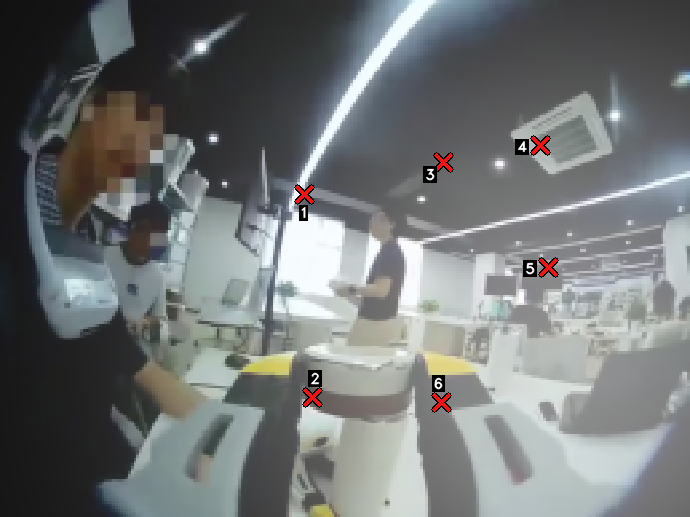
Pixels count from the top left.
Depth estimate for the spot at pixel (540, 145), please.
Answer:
approximately 4.8 ft
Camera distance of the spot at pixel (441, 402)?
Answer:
approximately 0.2 ft
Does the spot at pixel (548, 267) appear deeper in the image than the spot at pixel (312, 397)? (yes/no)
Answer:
yes
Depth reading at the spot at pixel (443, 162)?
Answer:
approximately 9.3 ft
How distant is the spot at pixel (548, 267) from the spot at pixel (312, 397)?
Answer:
approximately 10.9 ft
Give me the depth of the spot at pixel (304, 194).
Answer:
approximately 14.0 ft
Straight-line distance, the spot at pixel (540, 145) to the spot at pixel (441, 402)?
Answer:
approximately 8.7 ft
